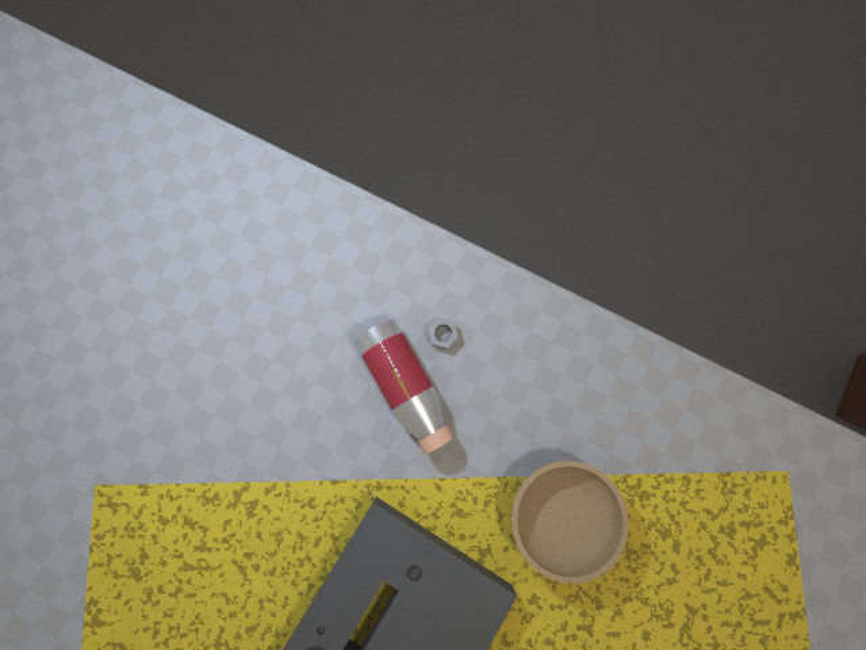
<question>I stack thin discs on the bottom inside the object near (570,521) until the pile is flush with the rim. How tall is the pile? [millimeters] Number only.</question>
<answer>26</answer>
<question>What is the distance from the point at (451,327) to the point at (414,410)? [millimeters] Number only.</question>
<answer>89</answer>
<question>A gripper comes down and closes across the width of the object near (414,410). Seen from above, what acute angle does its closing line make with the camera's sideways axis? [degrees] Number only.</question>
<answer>31</answer>
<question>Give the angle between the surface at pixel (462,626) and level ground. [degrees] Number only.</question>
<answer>0</answer>
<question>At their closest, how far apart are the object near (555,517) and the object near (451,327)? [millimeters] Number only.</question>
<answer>133</answer>
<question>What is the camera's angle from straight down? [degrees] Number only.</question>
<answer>9</answer>
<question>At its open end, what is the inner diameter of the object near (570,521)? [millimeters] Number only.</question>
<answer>90</answer>
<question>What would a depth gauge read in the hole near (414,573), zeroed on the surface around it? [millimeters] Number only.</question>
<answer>6</answer>
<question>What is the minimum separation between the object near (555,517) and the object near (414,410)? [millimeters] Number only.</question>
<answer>71</answer>
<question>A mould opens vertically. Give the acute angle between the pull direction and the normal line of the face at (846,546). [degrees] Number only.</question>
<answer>0</answer>
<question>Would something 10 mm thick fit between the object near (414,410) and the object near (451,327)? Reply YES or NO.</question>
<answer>YES</answer>
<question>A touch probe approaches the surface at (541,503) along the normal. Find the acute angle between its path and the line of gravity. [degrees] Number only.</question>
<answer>1</answer>
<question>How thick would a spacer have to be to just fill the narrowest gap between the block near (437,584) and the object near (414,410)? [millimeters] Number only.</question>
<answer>57</answer>
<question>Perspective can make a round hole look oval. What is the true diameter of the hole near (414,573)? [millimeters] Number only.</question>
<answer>13</answer>
